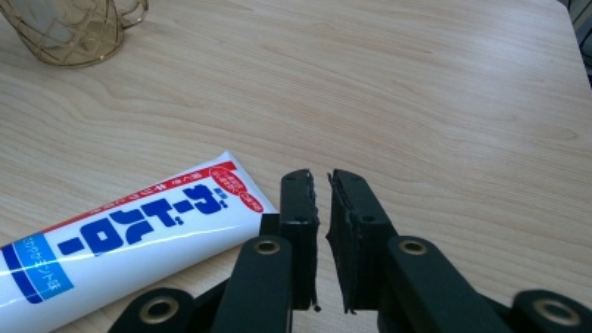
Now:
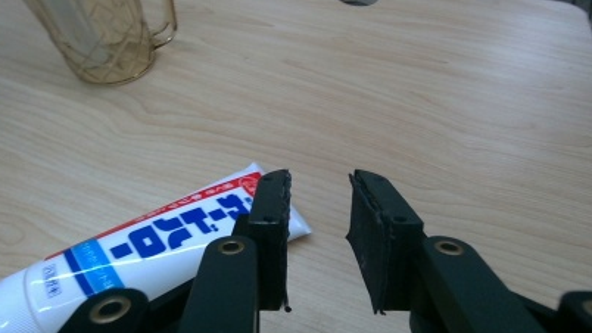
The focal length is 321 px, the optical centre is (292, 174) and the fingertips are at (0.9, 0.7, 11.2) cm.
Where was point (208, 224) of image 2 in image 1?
[172, 217]
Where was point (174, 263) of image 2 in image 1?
[131, 259]
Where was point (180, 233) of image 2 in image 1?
[140, 226]
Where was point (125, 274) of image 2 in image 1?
[74, 272]
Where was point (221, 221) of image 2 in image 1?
[186, 214]
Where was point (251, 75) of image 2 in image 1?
[226, 60]
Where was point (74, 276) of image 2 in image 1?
[11, 274]
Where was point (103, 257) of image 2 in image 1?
[49, 253]
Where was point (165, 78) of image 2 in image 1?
[134, 61]
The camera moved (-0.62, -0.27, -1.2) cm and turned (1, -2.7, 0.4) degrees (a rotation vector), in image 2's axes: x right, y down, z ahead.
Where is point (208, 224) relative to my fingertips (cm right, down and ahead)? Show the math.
Same point in image 1: (172, 217)
Lens distortion: small
With the camera's turn undone = (172, 217) rotated by (-1, 2.7, -0.4) degrees = (189, 223)
Parallax in x = 189 - 208 = -19 px
Pixels from centre = 189 - 292 = -103 px
Depth = (focal length * move right - pixels from centre * move ahead) / parallax = (321 * (-0.62) - (-103) * (-1.2)) / (-19) = (-199.02 - 123.6) / (-19) = -322.62 / (-19) = 17.0 cm
Right of the camera = (x - centre x) * depth / focal length = (208 - 292) * 17.0 / 321 = -4.4 cm
Down from the camera = (y - centre y) * depth / focal length = (224 - 174) * 17.0 / 321 = 2.6 cm
Offset = (right, down, depth) - fingertips = (-4.4, 2.6, 17.0) - (0.9, 0.7, 11.2) = (-5.3, 1.9, 5.8) cm
Is that point where the fingertips would close? no
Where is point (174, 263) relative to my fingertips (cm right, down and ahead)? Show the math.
Same point in image 1: (131, 259)
Lens distortion: small
With the camera's turn undone = (131, 259) rotated by (-1, 2.7, -0.4) degrees = (149, 264)
Parallax in x = 149 - 174 = -25 px
Pixels from centre = 149 - 292 = -143 px
Depth = (focal length * move right - pixels from centre * move ahead) / parallax = (321 * (-0.62) - (-143) * (-1.2)) / (-25) = (-199.02 - 171.6) / (-25) = -370.62 / (-25) = 14.8 cm
Right of the camera = (x - centre x) * depth / focal length = (174 - 292) * 14.8 / 321 = -5.4 cm
Down from the camera = (y - centre y) * depth / focal length = (263 - 174) * 14.8 / 321 = 4.1 cm
Offset = (right, down, depth) - fingertips = (-5.4, 4.1, 14.8) - (0.9, 0.7, 11.2) = (-6.3, 3.4, 3.6) cm
Is that point where the fingertips would close? no
